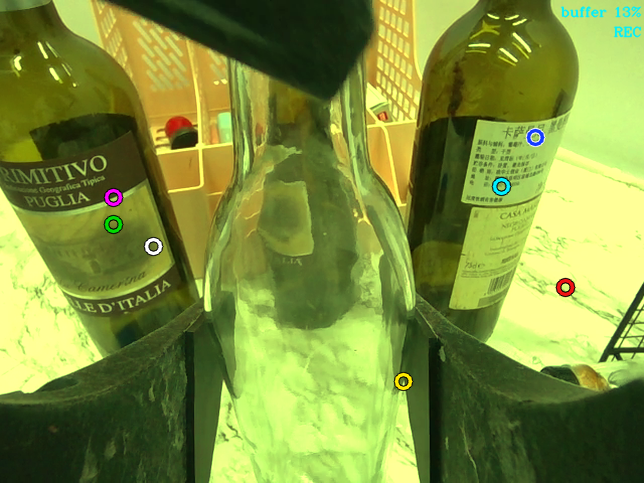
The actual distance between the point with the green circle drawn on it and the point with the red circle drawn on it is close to 13.1 in.
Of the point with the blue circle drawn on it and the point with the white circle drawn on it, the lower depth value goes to the point with the blue circle drawn on it.
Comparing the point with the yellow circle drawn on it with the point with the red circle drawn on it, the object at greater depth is the point with the red circle drawn on it.
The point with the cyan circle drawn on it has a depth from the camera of 8.4 in.
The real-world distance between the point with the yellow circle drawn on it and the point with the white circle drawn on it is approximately 6.5 in.
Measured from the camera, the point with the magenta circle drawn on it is 8.3 in away.
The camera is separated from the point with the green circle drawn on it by 8.6 in.
